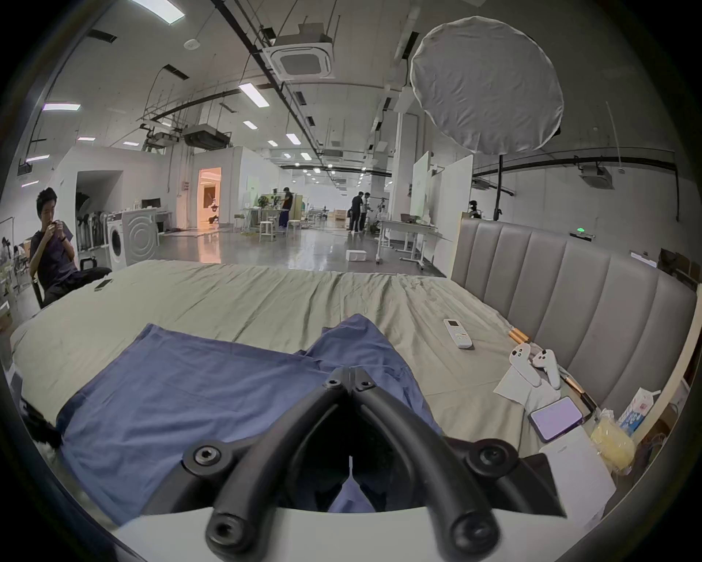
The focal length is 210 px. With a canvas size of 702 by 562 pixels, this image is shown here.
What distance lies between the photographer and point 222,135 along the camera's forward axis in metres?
4.905

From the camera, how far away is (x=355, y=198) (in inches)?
252.47

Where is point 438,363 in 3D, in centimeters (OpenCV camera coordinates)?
(19.8, 18.6, 42.1)

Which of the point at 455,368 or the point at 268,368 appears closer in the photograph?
the point at 268,368

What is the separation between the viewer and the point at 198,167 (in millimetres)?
5321

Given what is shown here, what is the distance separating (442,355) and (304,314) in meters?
0.391

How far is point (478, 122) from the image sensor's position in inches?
30.19

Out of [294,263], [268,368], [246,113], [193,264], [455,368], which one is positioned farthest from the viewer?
[246,113]

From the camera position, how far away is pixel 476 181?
287.52 inches

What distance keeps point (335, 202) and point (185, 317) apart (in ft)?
22.227

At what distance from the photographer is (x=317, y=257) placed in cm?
355.0

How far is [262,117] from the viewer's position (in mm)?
5169

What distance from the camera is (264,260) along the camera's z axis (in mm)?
3116

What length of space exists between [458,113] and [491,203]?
855.1 centimetres

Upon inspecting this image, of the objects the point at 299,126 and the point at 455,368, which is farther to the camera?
the point at 299,126

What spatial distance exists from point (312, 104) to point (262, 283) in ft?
24.537

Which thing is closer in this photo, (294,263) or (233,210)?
(294,263)

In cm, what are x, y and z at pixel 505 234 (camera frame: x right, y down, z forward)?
(60.1, -18.4, 65.4)

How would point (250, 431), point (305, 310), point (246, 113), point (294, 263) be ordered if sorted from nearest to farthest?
point (250, 431) → point (305, 310) → point (294, 263) → point (246, 113)

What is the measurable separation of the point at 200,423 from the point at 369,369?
0.315 m

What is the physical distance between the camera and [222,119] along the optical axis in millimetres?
4580

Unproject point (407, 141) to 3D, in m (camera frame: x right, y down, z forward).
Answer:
(1.603, -4.015, 4.957)

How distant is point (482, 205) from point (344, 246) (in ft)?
22.105
